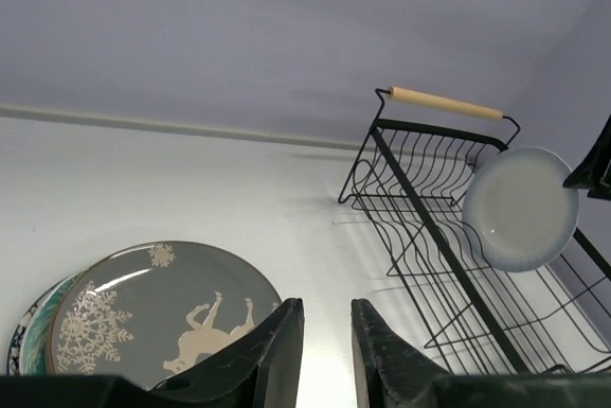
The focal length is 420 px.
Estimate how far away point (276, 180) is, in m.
0.65
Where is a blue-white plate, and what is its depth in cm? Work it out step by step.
Position in the image: (521, 214)
Edge pixels: (480, 241), (570, 172)
Size in the image = √((570 − 480)² + (241 − 172)²) = 113 px
Physical size ≈ 17.6 cm
Distance from the camera = focal length × physical size ÷ size in the image = 420 × 17.6 ÷ 113 = 65.4 cm
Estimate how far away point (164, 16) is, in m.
0.54
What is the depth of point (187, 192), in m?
0.56
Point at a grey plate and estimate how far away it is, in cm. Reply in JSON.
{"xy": [159, 306], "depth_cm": 39.8}
